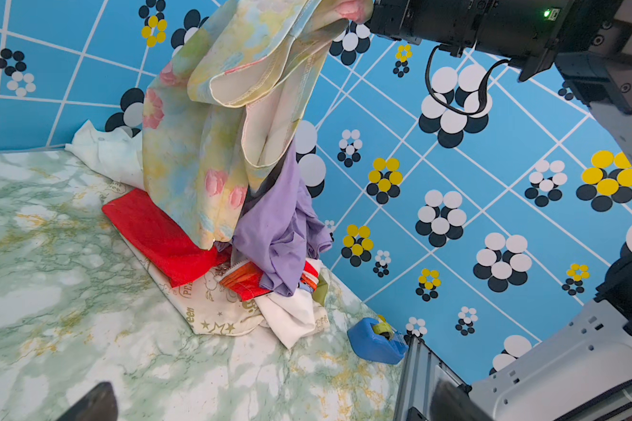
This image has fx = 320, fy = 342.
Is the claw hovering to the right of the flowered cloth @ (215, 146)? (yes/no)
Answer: yes
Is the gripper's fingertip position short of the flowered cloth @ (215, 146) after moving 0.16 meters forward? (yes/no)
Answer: yes
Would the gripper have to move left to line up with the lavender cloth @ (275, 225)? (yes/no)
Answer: no
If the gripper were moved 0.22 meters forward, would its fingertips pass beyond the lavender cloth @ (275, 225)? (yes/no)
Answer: no
